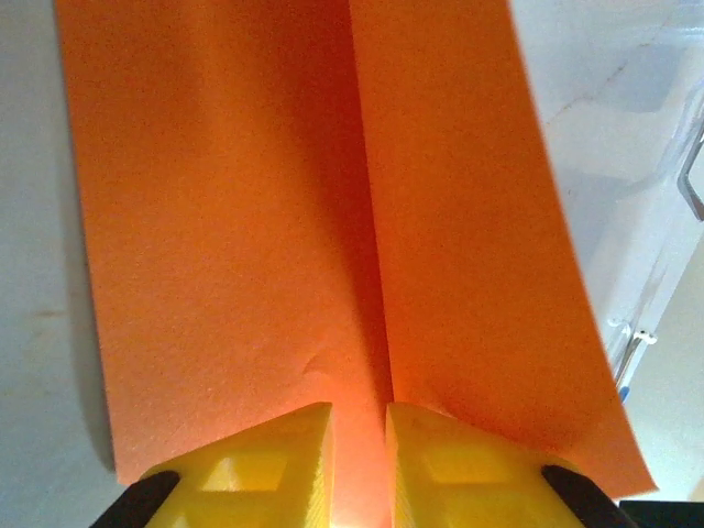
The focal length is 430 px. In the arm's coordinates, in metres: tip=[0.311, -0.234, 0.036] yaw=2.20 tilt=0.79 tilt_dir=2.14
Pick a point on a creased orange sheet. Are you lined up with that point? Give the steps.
Creased orange sheet: pixel (216, 121)
Going straight down, the gripper lands at: (326, 398)
Gap right in the image ≈ -0.013 m
Gap up in the image ≈ 0.064 m
Image right, in the arm's axes = (cos(yaw), sin(yaw)) = (cos(2.20), sin(2.20)) = (-0.589, 0.808)
Image up, in the arm's axes = (-sin(yaw), cos(yaw)) = (-0.808, -0.589)
Move = gap right × image right + gap up × image up = -0.013 × (-0.589, 0.808) + 0.064 × (-0.808, -0.589) = (-0.044, -0.048) m
Target = tip + move = (0.311, -0.234) + (-0.044, -0.048) = (0.267, -0.282) m
Length of the move = √((-0.044)² + (-0.048)²) = 0.065 m
Lined up (within 0.02 m)? 0.065 ≥ 0.02, so no
